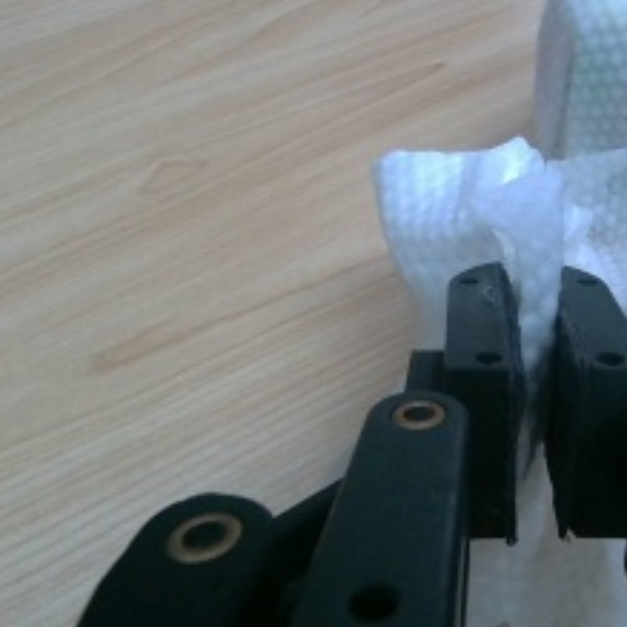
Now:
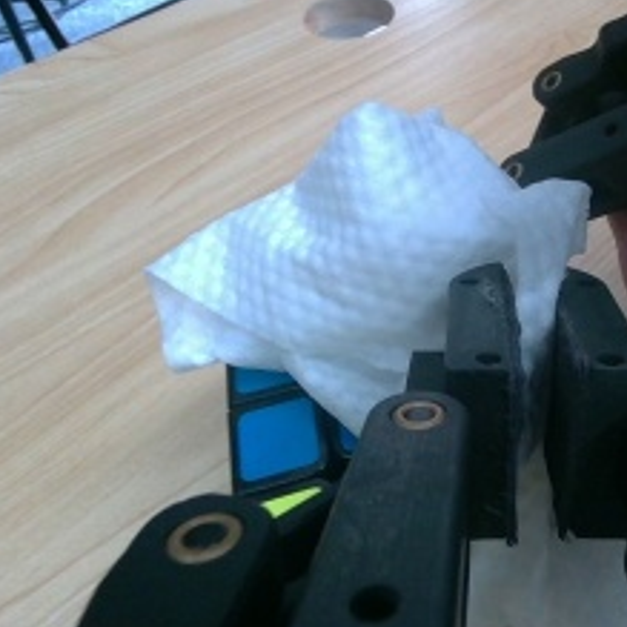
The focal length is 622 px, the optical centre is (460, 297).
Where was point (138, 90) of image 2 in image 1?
out of view
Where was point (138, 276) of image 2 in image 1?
[345, 73]
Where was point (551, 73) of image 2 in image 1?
moved
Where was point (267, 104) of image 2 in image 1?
out of view
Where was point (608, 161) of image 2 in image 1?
moved
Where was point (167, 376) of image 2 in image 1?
[372, 160]
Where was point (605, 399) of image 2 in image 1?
on the gripper
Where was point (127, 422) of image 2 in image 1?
[332, 192]
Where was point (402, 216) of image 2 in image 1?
moved
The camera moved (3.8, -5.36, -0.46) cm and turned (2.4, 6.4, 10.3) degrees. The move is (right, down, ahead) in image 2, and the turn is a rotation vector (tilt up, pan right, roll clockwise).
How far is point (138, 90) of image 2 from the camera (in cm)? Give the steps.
In image 1: out of view, so can't triangulate
Depth ≈ 30.0 cm
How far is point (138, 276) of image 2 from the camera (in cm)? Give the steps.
In image 1: (345, 73)
Lens distortion: small
With the camera's turn undone = (345, 73) rotated by (-2.4, -6.4, -10.3) degrees = (237, 126)
Shift in y = 126 − 276 = -150 px
Pixels from centre = 126 − 297 = -171 px
Depth = (focal length × move down − pixels from centre × move ahead) / shift = (622 × (-5.36) − (-171) × (-0.46)) / (-150) = (-3333.92 − 78.66) / (-150) = -3412.58 / (-150) = 22.8 cm
